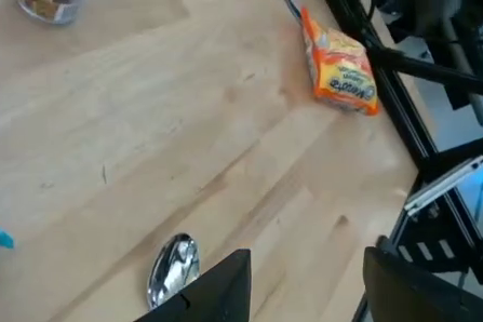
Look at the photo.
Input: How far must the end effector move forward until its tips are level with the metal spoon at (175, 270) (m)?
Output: 0.123 m
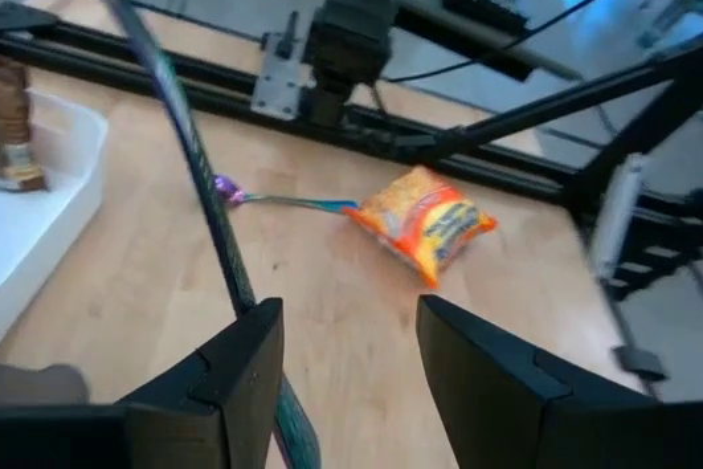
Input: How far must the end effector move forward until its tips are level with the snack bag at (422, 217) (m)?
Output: 0.318 m
